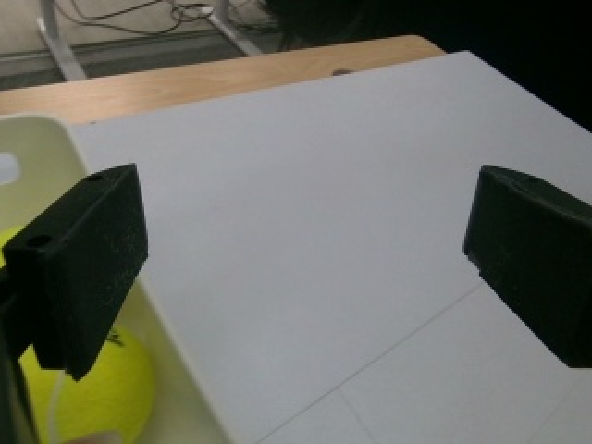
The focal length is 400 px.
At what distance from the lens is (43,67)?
4.924ft

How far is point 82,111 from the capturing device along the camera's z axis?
398 mm

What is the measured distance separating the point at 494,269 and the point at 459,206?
0.327m

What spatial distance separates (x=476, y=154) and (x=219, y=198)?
310 mm

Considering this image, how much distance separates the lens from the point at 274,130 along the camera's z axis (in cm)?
41.2

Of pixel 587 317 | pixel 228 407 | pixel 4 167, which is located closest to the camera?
pixel 587 317

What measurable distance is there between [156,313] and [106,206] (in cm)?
9.3

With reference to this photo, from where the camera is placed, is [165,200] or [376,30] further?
[376,30]

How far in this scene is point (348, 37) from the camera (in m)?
1.723

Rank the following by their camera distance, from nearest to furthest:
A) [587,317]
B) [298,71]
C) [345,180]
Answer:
1. [587,317]
2. [345,180]
3. [298,71]

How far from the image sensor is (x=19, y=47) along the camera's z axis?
155.2cm

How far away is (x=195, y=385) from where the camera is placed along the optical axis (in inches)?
5.71

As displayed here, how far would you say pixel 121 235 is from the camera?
8.6cm

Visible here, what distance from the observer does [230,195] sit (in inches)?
13.33

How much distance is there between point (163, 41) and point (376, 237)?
1851 millimetres

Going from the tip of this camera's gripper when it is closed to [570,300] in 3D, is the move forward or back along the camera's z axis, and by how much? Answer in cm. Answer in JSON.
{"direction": "back", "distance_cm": 3.4}

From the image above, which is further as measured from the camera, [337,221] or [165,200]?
[337,221]

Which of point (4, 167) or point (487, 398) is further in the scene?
point (4, 167)

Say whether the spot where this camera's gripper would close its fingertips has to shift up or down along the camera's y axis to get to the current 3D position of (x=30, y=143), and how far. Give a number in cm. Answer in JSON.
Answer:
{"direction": "up", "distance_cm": 4.0}

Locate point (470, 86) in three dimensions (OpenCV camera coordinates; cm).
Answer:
(25.6, -19.9, 59.6)

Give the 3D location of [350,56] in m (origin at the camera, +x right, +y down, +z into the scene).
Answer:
(0.083, -0.253, 0.617)

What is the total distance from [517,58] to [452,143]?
940 millimetres

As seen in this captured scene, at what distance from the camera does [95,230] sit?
0.075m

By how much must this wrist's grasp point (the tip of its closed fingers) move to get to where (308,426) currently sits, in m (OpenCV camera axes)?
(0.006, 0.124, 0.125)

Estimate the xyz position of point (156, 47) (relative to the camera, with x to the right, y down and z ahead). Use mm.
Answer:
(-637, -796, 1798)

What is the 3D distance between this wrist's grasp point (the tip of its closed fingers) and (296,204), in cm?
24.1

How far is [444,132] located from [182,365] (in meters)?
0.435
